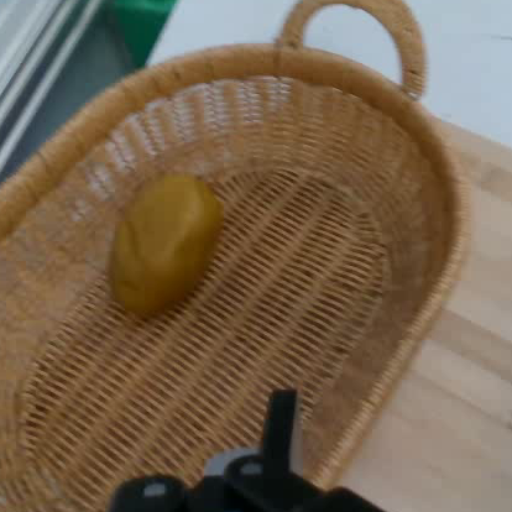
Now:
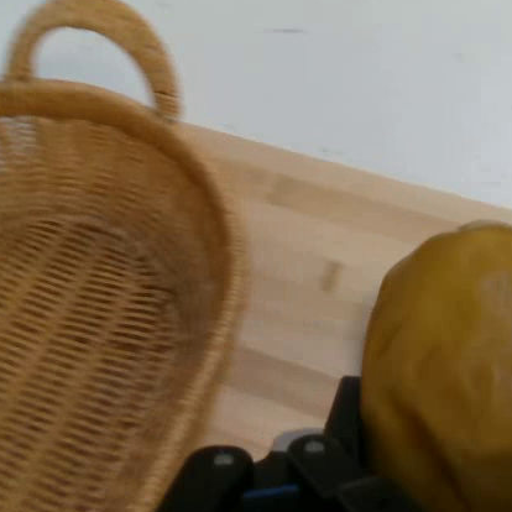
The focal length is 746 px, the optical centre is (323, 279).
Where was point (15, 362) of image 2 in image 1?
[251, 282]
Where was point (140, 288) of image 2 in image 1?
[359, 240]
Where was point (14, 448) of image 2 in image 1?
[246, 349]
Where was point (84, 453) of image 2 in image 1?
[302, 365]
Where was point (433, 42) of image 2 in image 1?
out of view
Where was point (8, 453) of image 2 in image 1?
[240, 352]
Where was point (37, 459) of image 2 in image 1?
[264, 361]
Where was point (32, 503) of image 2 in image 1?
[257, 396]
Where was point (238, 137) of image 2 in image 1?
[454, 125]
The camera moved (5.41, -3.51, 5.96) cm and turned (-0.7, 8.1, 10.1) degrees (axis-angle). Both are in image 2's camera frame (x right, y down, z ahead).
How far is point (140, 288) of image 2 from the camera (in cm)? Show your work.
Match in image 1: (359, 240)
Lens distortion: small
With the camera's turn undone = (359, 240) rotated by (0.7, -8.1, -10.1) degrees = (246, 234)
Parallax in x = 246 - 140 = 106 px
Pixels from centre = 246 - 323 = -77 px
Depth = (focal length * move right - pixels from centre * move ahead) / parallax = (746 * 5.41 - (-77) * 5.96) / 106 = (4035.86 - (-458.92)) / 106 = 4494.78 / 106 = 42.4 cm
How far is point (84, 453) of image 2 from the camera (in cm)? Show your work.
Match in image 1: (302, 365)
Lens distortion: small
With the camera's turn undone = (302, 365) rotated by (0.7, -8.1, -10.1) degrees = (211, 369)
Parallax in x = 211 - 84 = 127 px
Pixels from centre = 211 - 323 = -112 px
Depth = (focal length * move right - pixels from centre * move ahead) / parallax = (746 * 5.41 - (-112) * 5.96) / 127 = (4035.86 - (-667.52)) / 127 = 4703.38 / 127 = 37.0 cm
